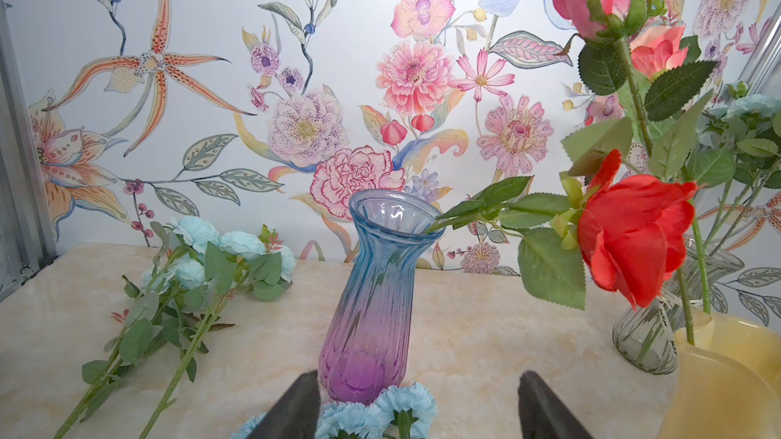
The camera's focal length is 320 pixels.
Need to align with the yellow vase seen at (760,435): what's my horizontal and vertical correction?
20.2 centimetres right / 10.7 centimetres down

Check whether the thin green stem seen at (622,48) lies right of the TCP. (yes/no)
yes

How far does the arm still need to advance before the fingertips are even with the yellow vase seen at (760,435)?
about 4.9 centimetres

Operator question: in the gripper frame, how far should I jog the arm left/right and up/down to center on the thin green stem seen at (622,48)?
13.7 centimetres right / 8.4 centimetres up

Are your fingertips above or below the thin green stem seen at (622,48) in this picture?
below

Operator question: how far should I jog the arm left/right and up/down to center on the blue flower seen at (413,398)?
0.7 centimetres left / 21.9 centimetres down

